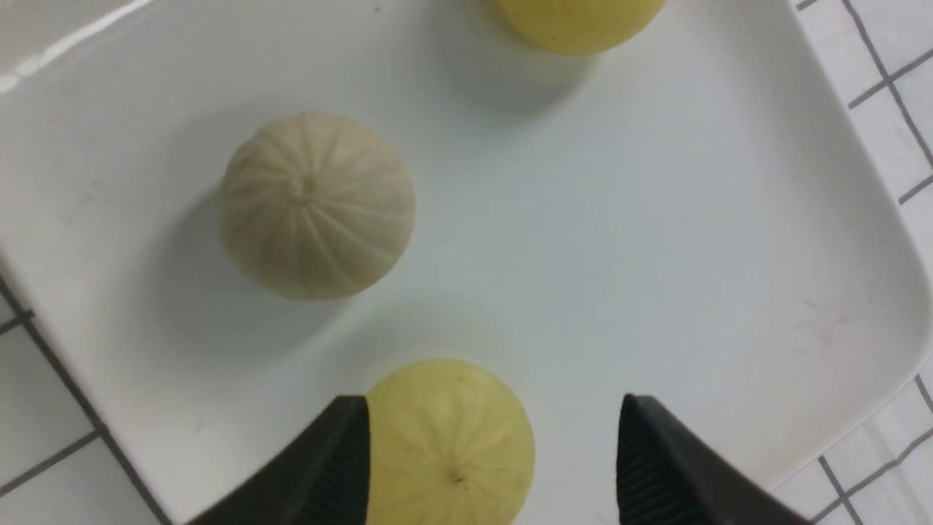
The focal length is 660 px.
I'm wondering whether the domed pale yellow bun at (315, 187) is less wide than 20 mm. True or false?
False
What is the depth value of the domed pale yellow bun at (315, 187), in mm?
157 mm
